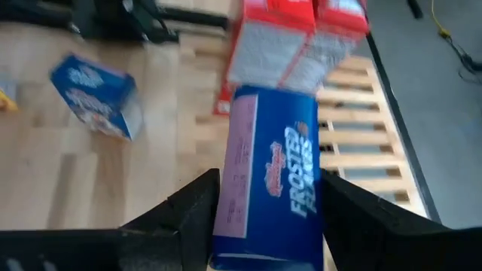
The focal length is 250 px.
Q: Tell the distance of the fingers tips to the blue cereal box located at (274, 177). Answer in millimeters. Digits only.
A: 22
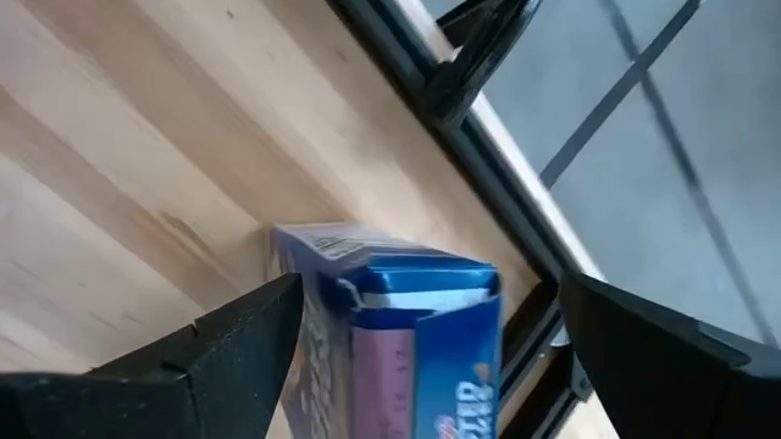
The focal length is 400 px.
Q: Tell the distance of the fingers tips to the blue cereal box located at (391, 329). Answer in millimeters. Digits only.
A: 30
